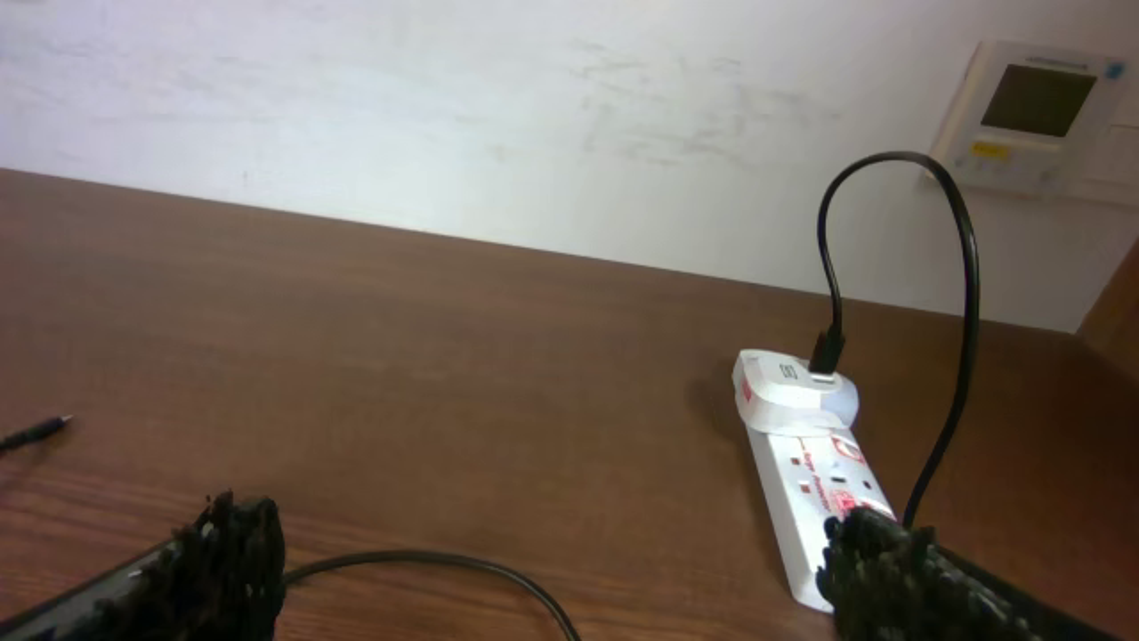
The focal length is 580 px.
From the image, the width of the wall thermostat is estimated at one hundred thirty-eight millimetres.
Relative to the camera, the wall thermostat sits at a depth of five hundred seventeen millimetres.
